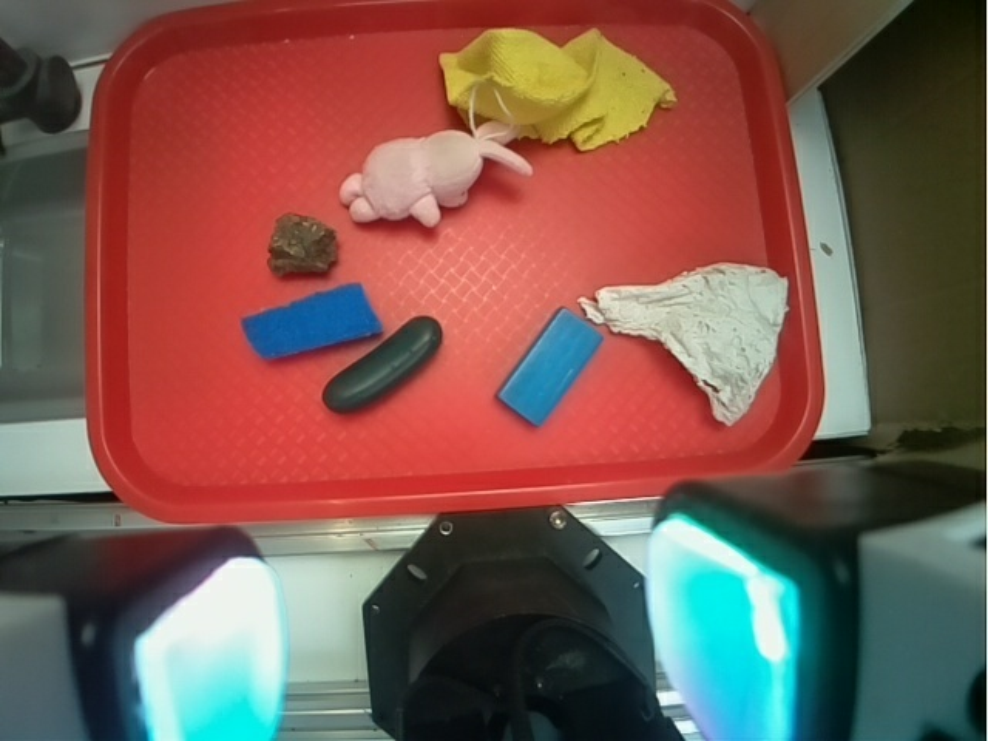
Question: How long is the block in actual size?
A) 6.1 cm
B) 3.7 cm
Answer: A) 6.1 cm

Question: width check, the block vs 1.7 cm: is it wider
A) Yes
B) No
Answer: A) Yes

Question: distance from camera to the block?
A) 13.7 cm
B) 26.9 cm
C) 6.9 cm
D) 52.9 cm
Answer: B) 26.9 cm

